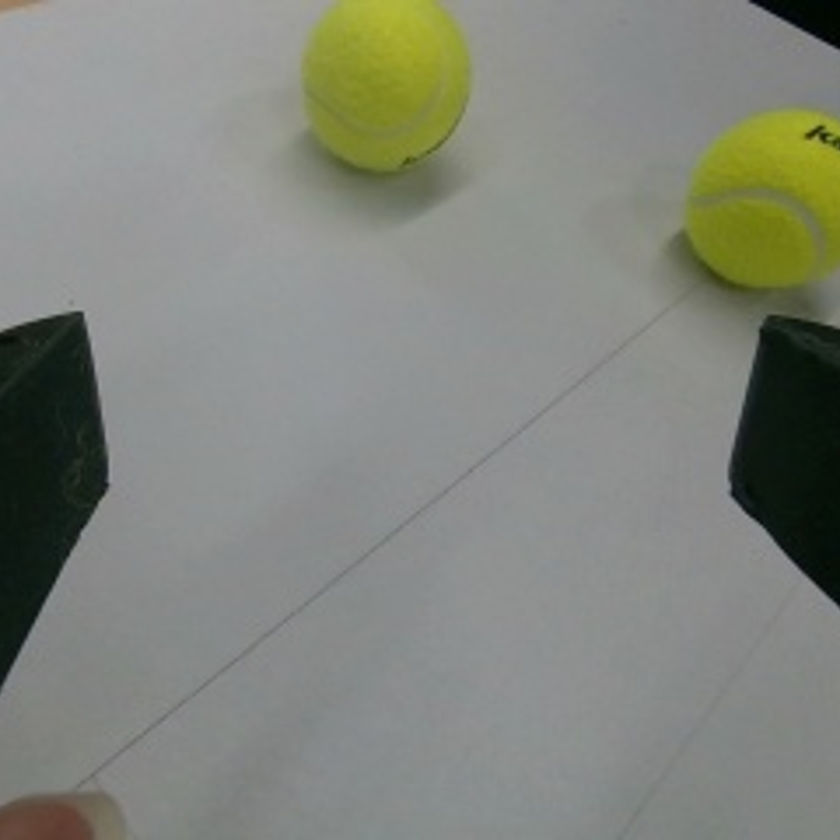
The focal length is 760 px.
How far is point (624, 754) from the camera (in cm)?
18.9
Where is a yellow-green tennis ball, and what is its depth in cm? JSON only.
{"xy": [785, 183], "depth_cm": 26.4}
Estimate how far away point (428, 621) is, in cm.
20.1
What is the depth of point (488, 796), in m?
0.178
